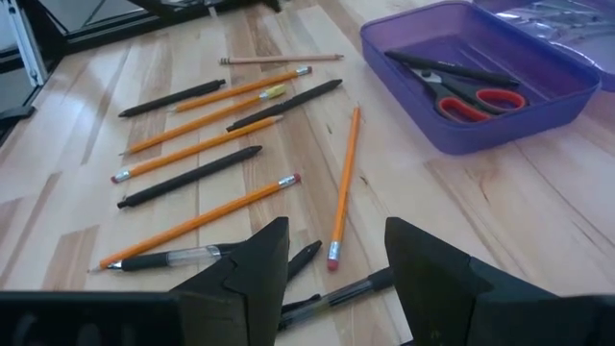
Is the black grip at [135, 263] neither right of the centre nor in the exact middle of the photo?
Yes.
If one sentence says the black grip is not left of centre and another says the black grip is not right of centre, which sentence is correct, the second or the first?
The second.
